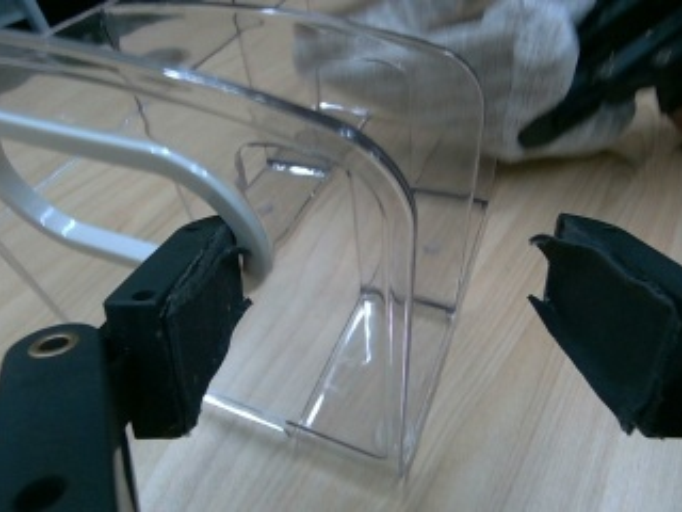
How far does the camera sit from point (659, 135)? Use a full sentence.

Seen from the camera, point (659, 135) lies at a depth of 0.300 meters.

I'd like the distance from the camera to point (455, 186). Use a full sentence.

The camera sees point (455, 186) at a depth of 0.278 meters.

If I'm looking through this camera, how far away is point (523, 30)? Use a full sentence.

From where the picture was taken, point (523, 30) is about 0.217 meters away.

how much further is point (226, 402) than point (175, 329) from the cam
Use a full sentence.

Subtracting the depth of point (175, 329) from that of point (226, 402) gives 0.124 meters.

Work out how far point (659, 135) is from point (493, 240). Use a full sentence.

As the crow flies, point (659, 135) to point (493, 240) is 0.160 meters.

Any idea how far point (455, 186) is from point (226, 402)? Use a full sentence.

Point (226, 402) lies at a distance from point (455, 186) of about 0.177 meters.

